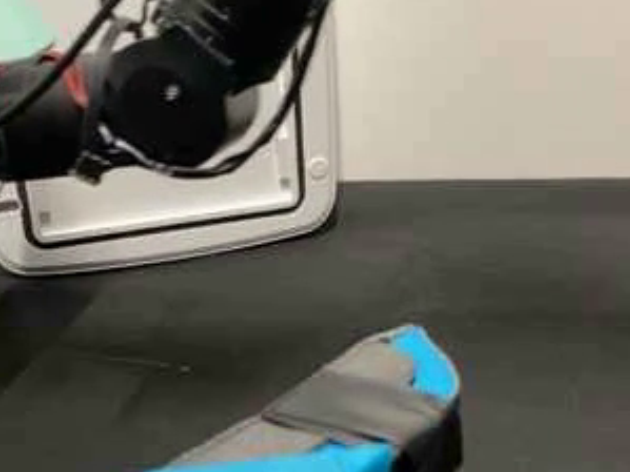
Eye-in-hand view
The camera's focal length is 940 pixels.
- the spot at column 496, row 64 vs the spot at column 485, row 302 nearer: the spot at column 485, row 302
- camera range to the spot at column 572, row 462: 42.8 centimeters
- more distant of the spot at column 7, row 361 / the spot at column 565, row 169: the spot at column 565, row 169
- depth to the spot at column 418, row 116: 81.4 centimeters
- the spot at column 7, row 361 to the spot at column 485, row 302 dist: 29.5 centimeters
